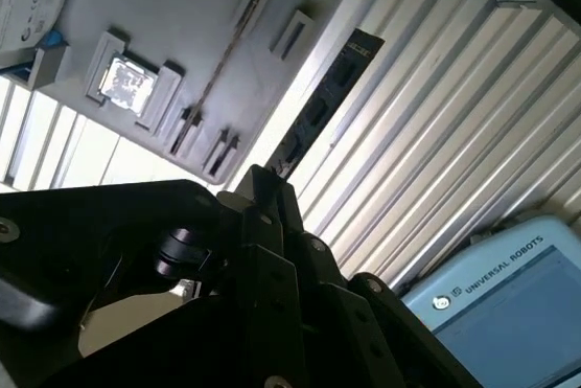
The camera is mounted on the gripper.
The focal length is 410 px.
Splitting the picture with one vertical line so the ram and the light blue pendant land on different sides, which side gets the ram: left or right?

Left.

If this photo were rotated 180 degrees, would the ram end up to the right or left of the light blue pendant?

Right.

